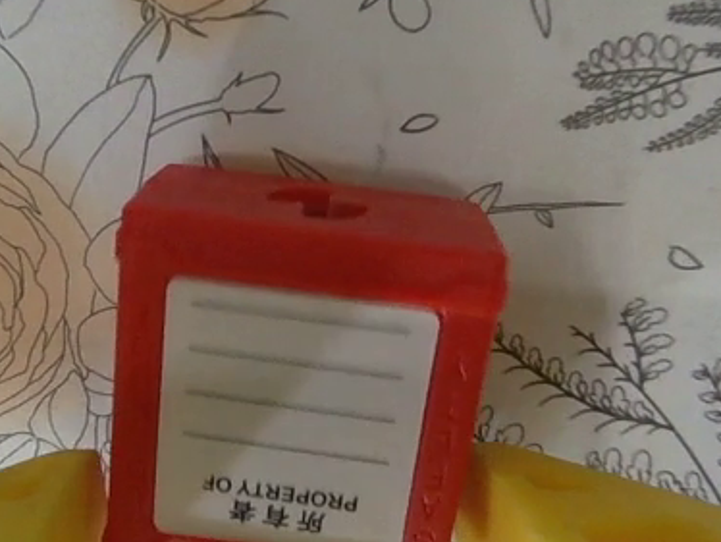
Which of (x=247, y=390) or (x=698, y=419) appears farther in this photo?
(x=698, y=419)

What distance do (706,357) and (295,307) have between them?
0.056m

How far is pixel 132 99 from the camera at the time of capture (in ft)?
0.291

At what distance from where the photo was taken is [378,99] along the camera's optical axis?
0.089 metres

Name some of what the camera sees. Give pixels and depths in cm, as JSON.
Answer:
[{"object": "padlock", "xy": [301, 398], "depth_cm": 7.8}]

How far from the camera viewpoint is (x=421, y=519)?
8.4 cm

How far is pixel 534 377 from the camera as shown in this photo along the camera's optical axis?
101 millimetres

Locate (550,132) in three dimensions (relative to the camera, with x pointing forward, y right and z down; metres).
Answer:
(0.091, 0.022, -0.017)

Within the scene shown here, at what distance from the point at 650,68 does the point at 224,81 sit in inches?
1.95

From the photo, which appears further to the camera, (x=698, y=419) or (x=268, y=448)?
(x=698, y=419)

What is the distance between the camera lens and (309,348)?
0.250 feet

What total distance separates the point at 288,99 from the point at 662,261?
0.049m

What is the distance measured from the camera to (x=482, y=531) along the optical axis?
0.089 meters

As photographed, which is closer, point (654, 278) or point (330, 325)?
point (330, 325)

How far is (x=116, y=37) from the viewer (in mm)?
86

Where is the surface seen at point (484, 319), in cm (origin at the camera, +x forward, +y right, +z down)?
(7.5, 1.2, 0.4)

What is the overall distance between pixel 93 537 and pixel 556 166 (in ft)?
0.229

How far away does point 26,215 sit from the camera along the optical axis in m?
0.093
